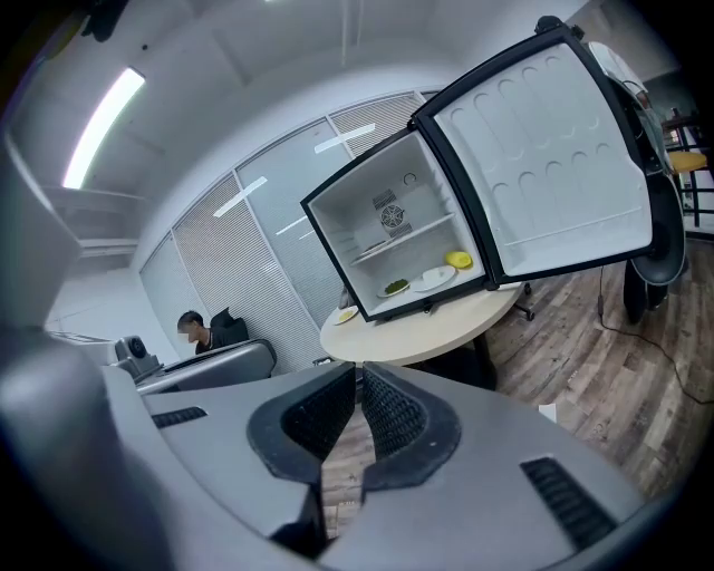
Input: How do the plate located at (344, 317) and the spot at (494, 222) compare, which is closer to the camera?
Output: the spot at (494, 222)
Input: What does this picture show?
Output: It shows a wide-angle view from a gripper facing an open mini fridge on a table in a room with a person seated in the background.
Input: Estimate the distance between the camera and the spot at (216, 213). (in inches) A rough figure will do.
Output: roughly 57 inches
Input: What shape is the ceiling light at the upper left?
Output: It is a long, narrow strip.
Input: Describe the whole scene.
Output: A small fridge with its door open stands on a round table in an office-like room, with plates and a yellow item inside it. A person sits off to the left near a wall of glass panels and blinds, and the floor on the right has a wood pattern. The gripper's dark fingers are at the bottom of the view.
